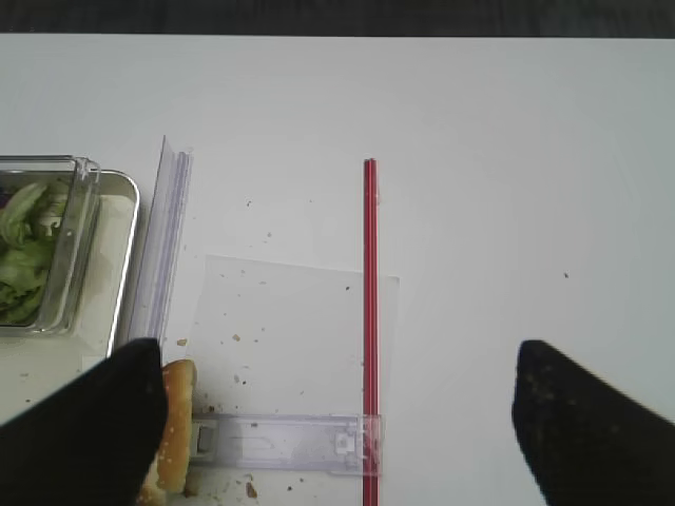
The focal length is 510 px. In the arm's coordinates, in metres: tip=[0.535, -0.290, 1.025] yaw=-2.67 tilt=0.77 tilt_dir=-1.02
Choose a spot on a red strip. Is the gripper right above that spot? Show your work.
Red strip: at (371, 371)
Going straight down, the gripper lands at: (366, 426)
Offset right in the image ≈ 0.005 m
Offset up in the image ≈ 0.038 m
Image right, in the arm's axes = (cos(yaw), sin(yaw)) = (cos(-2.67), sin(-2.67)) = (-0.891, -0.454)
Image up, in the arm's axes = (-sin(yaw), cos(yaw)) = (0.454, -0.891)
Move = offset right · image right + offset up · image up = 0.005 · (-0.891, -0.454) + 0.038 · (0.454, -0.891) = (0.013, -0.036) m
New position = tip + move = (0.535, -0.290) + (0.013, -0.036) = (0.548, -0.326) m
Distance to move = √(0.013² + (-0.036)²) = 0.038 m
Lined up (within 0.02 m)? 0.038 ≥ 0.02, so no
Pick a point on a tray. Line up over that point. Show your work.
Tray: at (38, 364)
Going straight down, the gripper lands at: (366, 426)
Offset right in the image ≈ -0.242 m
Offset up in the image ≈ 0.044 m
Image right, in the arm's axes = (cos(yaw), sin(yaw)) = (cos(-2.67), sin(-2.67)) = (-0.891, -0.454)
Image up, in the arm's axes = (-sin(yaw), cos(yaw)) = (0.454, -0.891)
Move = offset right · image right + offset up · image up = -0.242 · (-0.891, -0.454) + 0.044 · (0.454, -0.891) = (0.236, 0.071) m
New position = tip + move = (0.535, -0.290) + (0.236, 0.071) = (0.771, -0.219) m
Distance to move = √(0.236² + 0.071²) = 0.246 m
Lined up before the move (within 0.02 m)? 0.246 ≥ 0.02, so no
